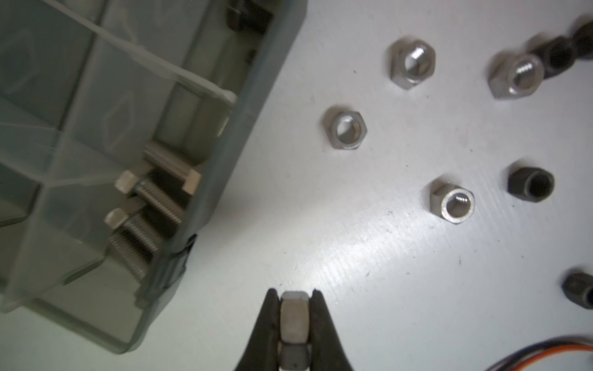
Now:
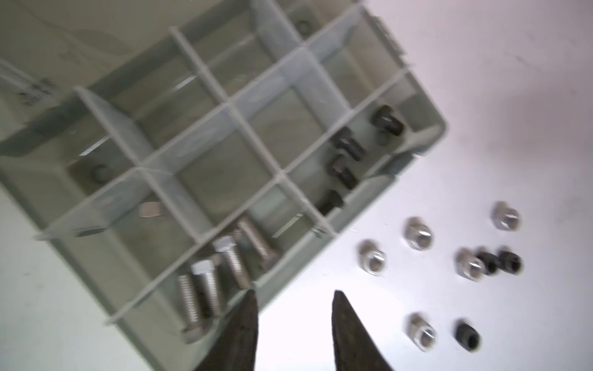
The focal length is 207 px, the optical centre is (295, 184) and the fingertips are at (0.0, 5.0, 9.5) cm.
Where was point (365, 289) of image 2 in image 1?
[344, 182]
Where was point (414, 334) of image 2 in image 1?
[438, 206]
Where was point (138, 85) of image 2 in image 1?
out of view
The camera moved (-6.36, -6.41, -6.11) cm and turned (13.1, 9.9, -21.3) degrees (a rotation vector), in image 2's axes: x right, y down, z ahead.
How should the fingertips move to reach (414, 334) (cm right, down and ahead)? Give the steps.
Match in image 1: (438, 206)
Lens distortion: small
Corrected for the turn = (438, 206) rotated by (-13.1, -9.9, 21.3) degrees = (374, 295)
Disparity in x = 374 - 414 = -40 px
Pixels from centre = 374 - 295 = 79 px
Depth = (focal length · move right - pixels from centre · move ahead) / disparity = (207 · (-6.36) - 79 · (-6.11)) / (-40) = (-1316.52 - (-482.69)) / (-40) = -833.83 / (-40) = 20.8 cm
Right of the camera ≈ 11.9 cm
Down from the camera ≈ 14.1 cm
From the fingertips = (right, down, depth) - fingertips = (11.9, 14.1, 20.8) - (0.0, 5.0, 9.5) = (11.9, 9.1, 11.3) cm
Between the fingers? no
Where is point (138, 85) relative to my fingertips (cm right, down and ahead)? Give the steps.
Match in image 1: out of view, so can't triangulate
Depth by eye ≈ 17.1 cm
Right of the camera ≈ -13.0 cm
Down from the camera ≈ -7.6 cm
From the fingertips = (right, down, depth) - fingertips = (-13.0, -7.6, 17.1) - (0.0, 5.0, 9.5) = (-13.0, -12.6, 7.6) cm
Between the fingers? no
